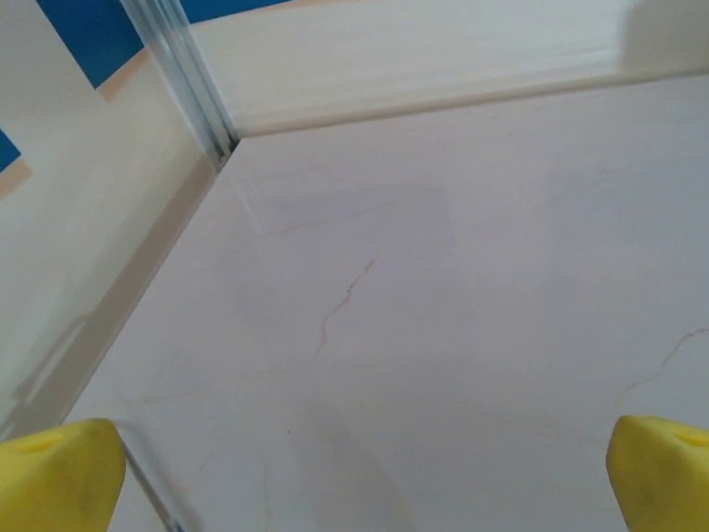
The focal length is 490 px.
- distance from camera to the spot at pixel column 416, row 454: 27cm
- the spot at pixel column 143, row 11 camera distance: 51cm
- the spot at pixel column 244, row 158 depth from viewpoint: 56cm
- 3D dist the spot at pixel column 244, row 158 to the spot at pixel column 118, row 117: 13cm
